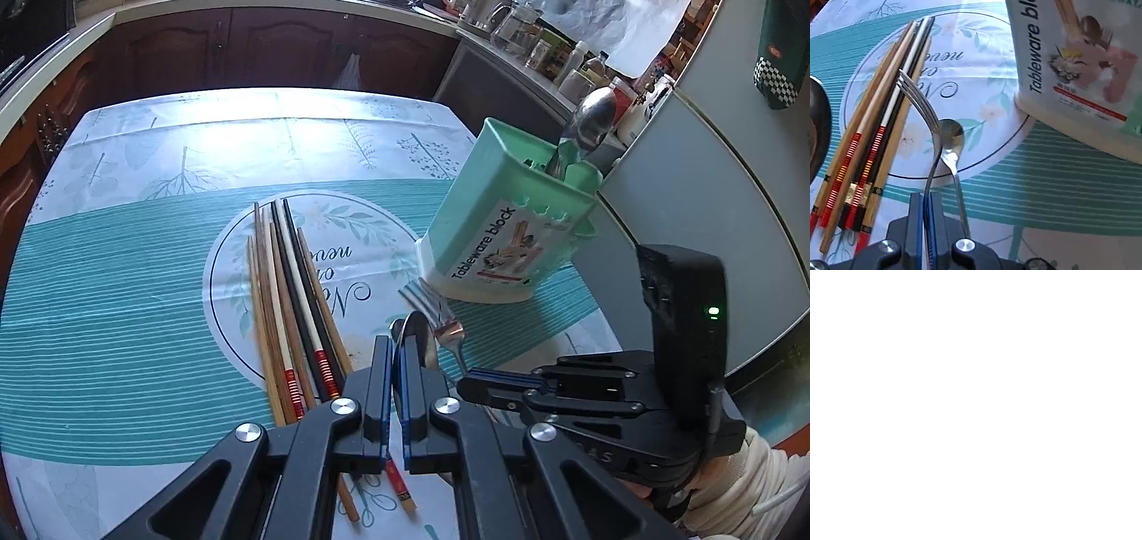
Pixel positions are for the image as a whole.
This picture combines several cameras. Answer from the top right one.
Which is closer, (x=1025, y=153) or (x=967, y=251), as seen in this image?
(x=967, y=251)

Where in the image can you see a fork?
(923, 107)

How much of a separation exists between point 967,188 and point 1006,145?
0.131 feet

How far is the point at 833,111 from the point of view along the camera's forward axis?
0.702 feet

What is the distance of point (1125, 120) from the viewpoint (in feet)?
0.371

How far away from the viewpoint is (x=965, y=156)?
0.165 m

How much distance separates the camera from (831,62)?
261mm

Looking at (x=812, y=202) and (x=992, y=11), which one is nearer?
(x=812, y=202)

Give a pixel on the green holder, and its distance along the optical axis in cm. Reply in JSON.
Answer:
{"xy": [1096, 26], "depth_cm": 7.8}

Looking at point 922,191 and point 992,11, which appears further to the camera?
point 992,11

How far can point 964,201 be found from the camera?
5.88 inches

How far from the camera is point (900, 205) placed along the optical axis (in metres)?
0.155

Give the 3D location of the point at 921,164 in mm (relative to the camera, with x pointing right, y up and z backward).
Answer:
(-40, -21, -168)

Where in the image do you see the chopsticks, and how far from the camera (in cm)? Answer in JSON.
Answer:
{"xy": [877, 134], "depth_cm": 18.0}

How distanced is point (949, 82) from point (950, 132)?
0.166ft

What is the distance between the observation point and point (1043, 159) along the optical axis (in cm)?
15.3

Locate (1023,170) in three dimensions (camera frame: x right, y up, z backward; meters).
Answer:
(0.032, -0.023, -0.152)

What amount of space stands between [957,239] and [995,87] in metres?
0.132

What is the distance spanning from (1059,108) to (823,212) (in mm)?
195

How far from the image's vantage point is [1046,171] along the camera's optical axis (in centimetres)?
14.9
